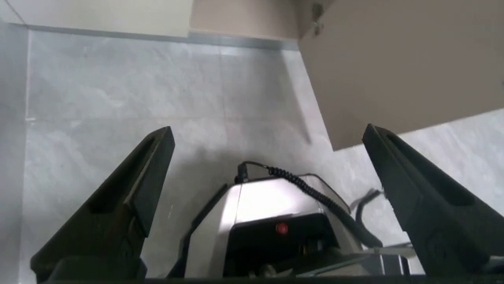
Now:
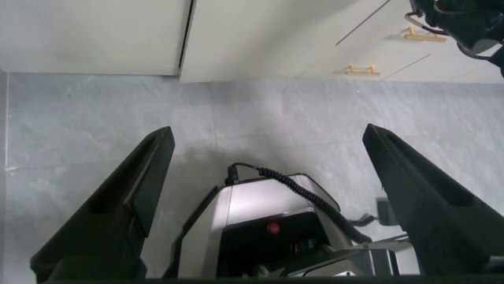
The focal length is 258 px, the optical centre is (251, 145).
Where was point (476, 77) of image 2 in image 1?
hidden
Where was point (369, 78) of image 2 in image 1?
hidden
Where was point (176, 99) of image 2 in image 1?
[187, 64]
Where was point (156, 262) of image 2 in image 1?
[163, 216]
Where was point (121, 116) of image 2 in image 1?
[134, 77]
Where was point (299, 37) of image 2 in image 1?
out of view
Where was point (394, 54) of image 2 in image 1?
hidden
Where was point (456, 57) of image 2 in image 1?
hidden
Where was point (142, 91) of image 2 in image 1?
[154, 55]
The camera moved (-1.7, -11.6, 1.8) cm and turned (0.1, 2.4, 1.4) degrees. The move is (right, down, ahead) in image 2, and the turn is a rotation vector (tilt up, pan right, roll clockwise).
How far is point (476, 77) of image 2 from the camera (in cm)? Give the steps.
Same point in image 1: hidden, so can't triangulate
Estimated depth: about 125.7 cm
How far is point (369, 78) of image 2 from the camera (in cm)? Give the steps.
Same point in image 1: hidden, so can't triangulate
Estimated depth: about 111.6 cm
